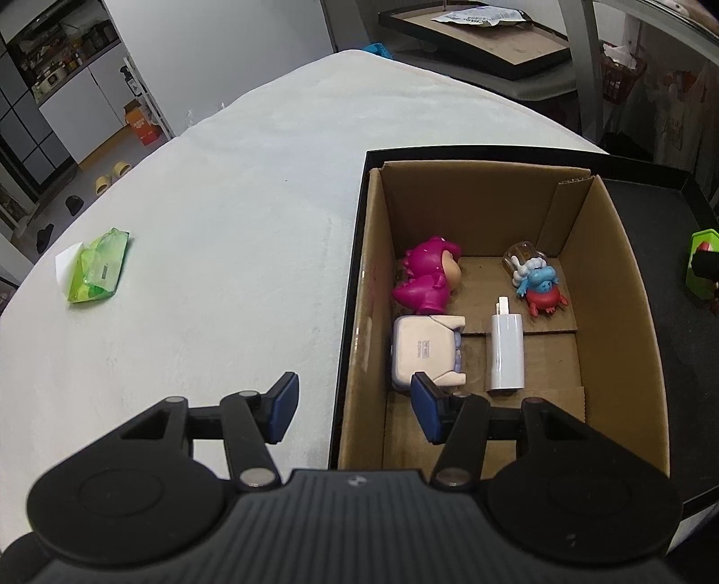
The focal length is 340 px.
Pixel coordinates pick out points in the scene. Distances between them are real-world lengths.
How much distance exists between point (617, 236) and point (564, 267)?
7.9 centimetres

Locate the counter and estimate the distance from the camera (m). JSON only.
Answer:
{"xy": [234, 216], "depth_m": 0.336}

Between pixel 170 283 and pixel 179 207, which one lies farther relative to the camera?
pixel 179 207

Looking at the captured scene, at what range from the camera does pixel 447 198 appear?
7.88 inches

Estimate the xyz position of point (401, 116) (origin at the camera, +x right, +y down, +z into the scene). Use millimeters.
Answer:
(59, -232, 377)

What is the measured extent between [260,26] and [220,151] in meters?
1.134

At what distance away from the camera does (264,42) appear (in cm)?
108.3

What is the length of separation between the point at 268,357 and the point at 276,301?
0.048 metres

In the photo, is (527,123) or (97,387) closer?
(97,387)

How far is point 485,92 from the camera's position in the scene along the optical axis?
0.375 metres

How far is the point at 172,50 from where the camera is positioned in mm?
899

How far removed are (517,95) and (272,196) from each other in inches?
16.14

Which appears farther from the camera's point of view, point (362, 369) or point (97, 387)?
point (97, 387)

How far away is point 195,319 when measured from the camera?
275mm

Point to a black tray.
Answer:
(647,211)

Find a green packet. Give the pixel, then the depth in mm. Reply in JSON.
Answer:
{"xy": [97, 266], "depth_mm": 307}

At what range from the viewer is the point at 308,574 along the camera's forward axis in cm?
3.6

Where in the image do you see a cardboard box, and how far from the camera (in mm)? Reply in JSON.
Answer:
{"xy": [360, 315], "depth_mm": 145}

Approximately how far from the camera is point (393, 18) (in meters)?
0.492

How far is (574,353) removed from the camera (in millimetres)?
192

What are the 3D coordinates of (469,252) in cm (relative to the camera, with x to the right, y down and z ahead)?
(8.6, -3.5, 24.0)
